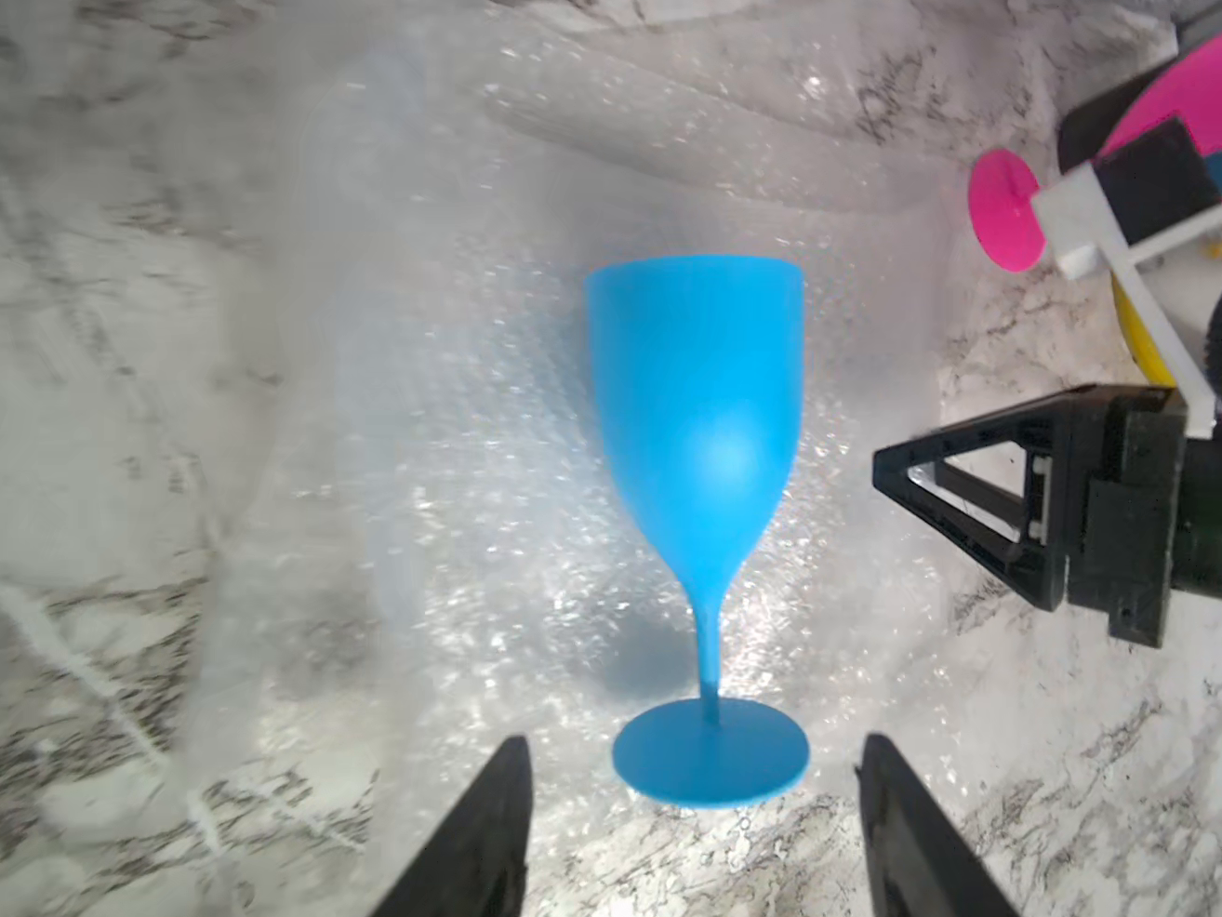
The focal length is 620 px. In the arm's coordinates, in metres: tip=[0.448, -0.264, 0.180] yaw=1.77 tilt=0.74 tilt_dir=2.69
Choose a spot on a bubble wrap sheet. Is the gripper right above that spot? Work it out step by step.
Bubble wrap sheet: at (449, 602)
Where the gripper would land: (475, 595)
Gap right in the picture ≈ -0.009 m
Gap up in the picture ≈ -0.001 m
Picture right, in the arm's axes = (cos(yaw), sin(yaw)) = (cos(1.77), sin(1.77)) = (-0.198, 0.980)
Picture up, in the arm's axes = (-sin(yaw), cos(yaw)) = (-0.980, -0.198)
Move = gap right × picture right + gap up × picture up = -0.009 × (-0.198, 0.980) + (-0.001) × (-0.980, -0.198) = (0.003, -0.009) m
Goal = tip + move = (0.448, -0.264) + (0.003, -0.009) = (0.451, -0.273) m
Distance to move = √(0.003² + (-0.009)²) = 0.009 m
Lined up (within 0.02 m)? 0.009 < 0.02, so yes
